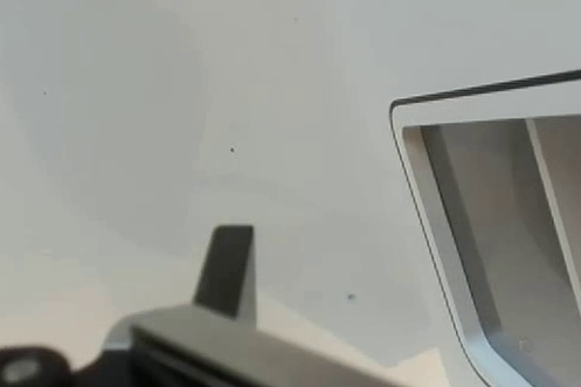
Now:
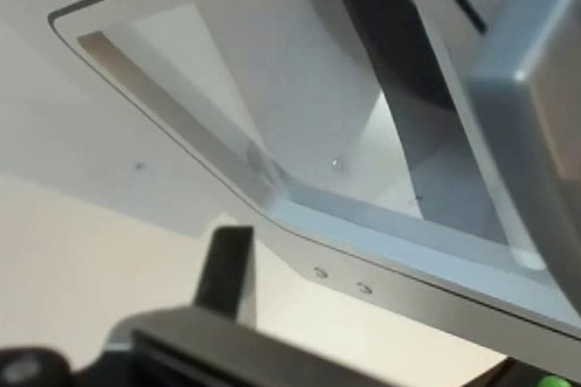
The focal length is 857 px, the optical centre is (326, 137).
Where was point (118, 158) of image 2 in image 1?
[332, 284]
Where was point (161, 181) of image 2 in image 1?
[367, 311]
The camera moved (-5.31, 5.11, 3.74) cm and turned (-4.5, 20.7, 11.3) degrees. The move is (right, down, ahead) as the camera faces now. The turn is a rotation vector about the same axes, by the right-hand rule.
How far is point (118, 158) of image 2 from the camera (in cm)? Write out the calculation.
In image 1: (332, 284)
Lens distortion: small
With the camera's turn undone = (332, 284) rotated by (4.5, -20.7, -11.3) degrees = (37, 249)
Shift in y = 249 - 158 = 91 px
Pixels from centre = 249 - 137 = 112 px
Depth = (focal length * move down - pixels from centre * move ahead) / shift = (857 * 5.11 - 112 * 3.74) / 91 = (4379.27 - 418.88) / 91 = 3960.39 / 91 = 43.5 cm
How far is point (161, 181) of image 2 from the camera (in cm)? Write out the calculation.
In image 1: (367, 311)
Lens distortion: small
With the camera's turn undone = (367, 311) rotated by (4.5, -20.7, -11.3) degrees = (80, 267)
Shift in y = 267 - 181 = 86 px
Pixels from centre = 267 - 137 = 130 px
Depth = (focal length * move down - pixels from centre * move ahead) / shift = (857 * 5.11 - 130 * 3.74) / 86 = (4379.27 - 486.2) / 86 = 3893.07 / 86 = 45.3 cm
